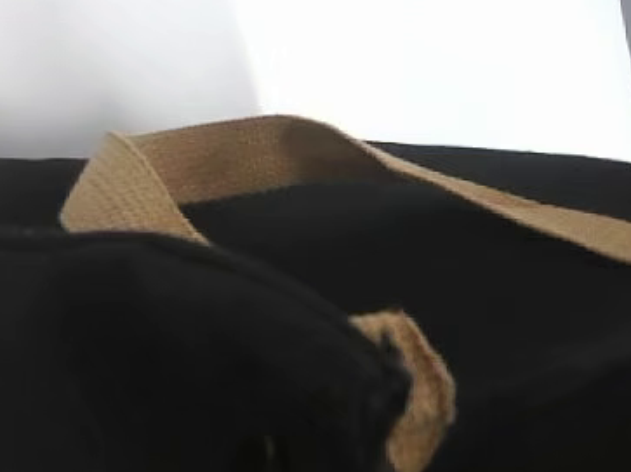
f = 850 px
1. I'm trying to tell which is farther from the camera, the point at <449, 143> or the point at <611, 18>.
The point at <611, 18>.
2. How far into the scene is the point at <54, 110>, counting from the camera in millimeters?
279 millimetres.
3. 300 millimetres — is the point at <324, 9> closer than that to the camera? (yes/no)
No.
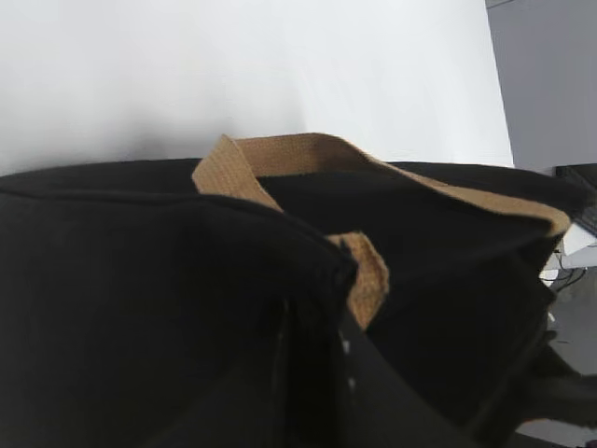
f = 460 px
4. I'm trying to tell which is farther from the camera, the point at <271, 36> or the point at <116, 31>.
The point at <271, 36>.
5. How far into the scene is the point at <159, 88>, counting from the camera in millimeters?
267 millimetres.
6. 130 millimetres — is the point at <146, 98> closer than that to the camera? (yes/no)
No.
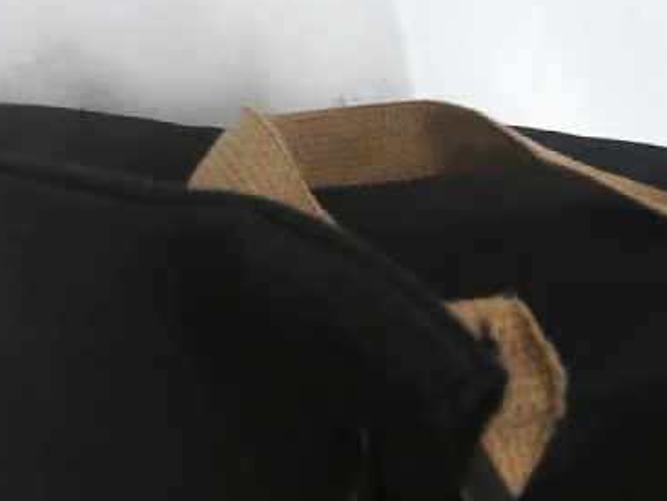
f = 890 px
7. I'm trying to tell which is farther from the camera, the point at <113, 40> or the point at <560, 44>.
The point at <560, 44>.
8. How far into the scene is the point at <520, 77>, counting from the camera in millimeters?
371 millimetres.
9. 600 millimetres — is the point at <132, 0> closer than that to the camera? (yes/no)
Yes.
